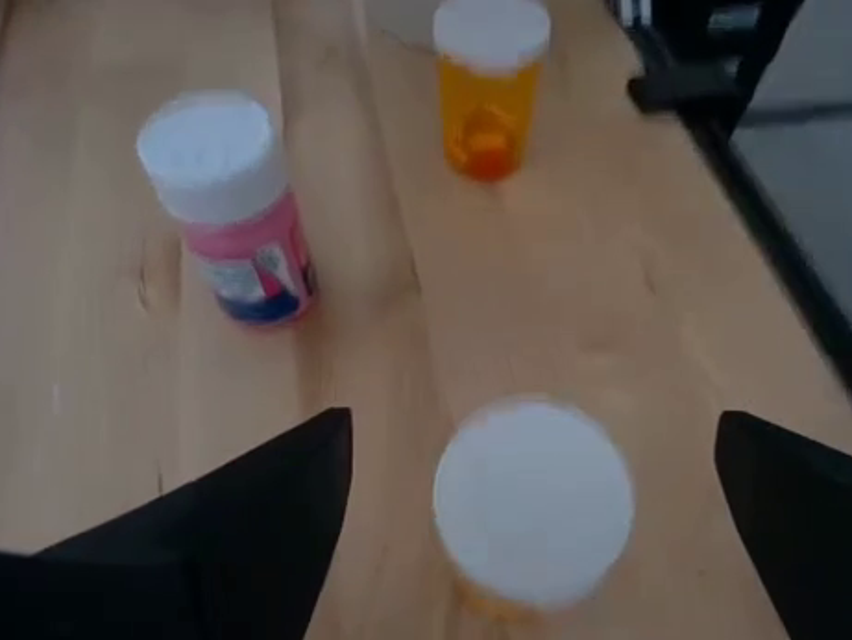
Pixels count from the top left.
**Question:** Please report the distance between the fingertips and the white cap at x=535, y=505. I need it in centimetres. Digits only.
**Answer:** 2.7

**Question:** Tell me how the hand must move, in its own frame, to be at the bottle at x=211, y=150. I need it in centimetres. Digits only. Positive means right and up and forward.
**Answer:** -9.0, 4.8, 8.0

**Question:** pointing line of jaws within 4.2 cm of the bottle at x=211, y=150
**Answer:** no

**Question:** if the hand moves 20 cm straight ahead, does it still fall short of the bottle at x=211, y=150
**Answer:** no

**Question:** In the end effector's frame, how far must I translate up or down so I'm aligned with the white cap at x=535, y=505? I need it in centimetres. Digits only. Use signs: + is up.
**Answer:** -2.4

